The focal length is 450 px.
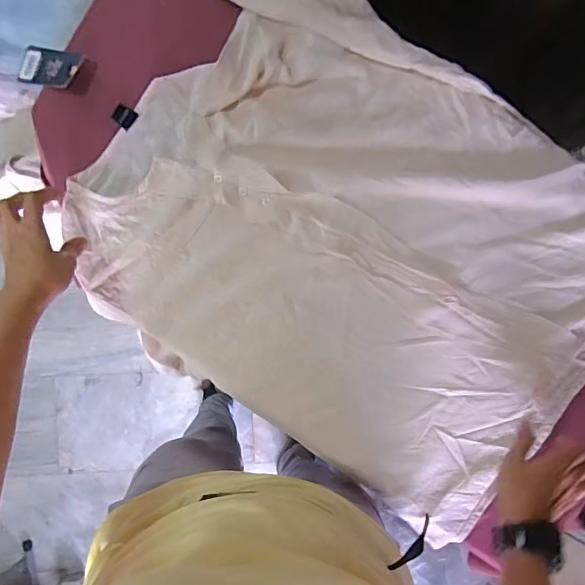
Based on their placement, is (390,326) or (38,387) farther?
(38,387)

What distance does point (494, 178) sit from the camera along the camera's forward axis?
56.4cm

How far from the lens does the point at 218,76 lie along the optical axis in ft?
1.882

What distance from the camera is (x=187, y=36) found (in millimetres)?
601

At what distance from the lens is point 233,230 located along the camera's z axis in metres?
0.576

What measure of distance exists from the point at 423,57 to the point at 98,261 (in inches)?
17.99

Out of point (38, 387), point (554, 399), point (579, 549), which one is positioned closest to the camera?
point (554, 399)

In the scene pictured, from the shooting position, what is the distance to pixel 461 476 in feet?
1.787

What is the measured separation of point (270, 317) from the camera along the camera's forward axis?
0.571 m

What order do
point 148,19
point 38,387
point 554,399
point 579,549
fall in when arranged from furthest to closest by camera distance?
point 38,387 → point 579,549 → point 148,19 → point 554,399

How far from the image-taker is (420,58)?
57.0 cm

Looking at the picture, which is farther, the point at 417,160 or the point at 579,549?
the point at 579,549

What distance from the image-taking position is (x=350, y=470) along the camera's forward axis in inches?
21.98

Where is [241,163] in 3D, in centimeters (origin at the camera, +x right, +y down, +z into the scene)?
(-6.1, -14.8, 57.5)

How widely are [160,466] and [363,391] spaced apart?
0.300 meters

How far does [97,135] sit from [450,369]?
1.732 ft

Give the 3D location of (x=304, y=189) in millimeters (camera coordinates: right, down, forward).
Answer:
(15, -118, 575)

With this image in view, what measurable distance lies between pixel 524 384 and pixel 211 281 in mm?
412

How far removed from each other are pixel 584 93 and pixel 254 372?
2.850ft

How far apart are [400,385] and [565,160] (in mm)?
337

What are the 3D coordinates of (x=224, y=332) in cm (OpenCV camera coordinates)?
(-8.6, 5.5, 57.4)

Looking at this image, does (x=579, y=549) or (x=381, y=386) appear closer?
(x=381, y=386)

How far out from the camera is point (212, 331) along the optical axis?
57.5 centimetres
